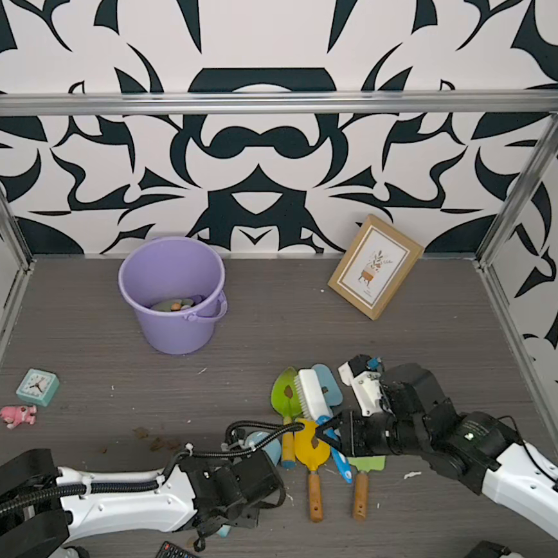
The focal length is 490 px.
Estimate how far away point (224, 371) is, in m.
1.028
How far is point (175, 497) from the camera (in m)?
0.557
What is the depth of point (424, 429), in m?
0.598
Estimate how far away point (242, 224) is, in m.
1.208
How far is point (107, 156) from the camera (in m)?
1.048
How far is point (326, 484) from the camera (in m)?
0.872
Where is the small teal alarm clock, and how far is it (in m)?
(40, 387), 0.973 m
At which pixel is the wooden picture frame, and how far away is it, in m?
(375, 262), 1.092 m
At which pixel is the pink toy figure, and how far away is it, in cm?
(11, 417), 93.1 cm
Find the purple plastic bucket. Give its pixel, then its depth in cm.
(176, 294), 111.7 cm
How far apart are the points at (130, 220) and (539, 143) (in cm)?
91.6
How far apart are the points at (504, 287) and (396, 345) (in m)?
0.368
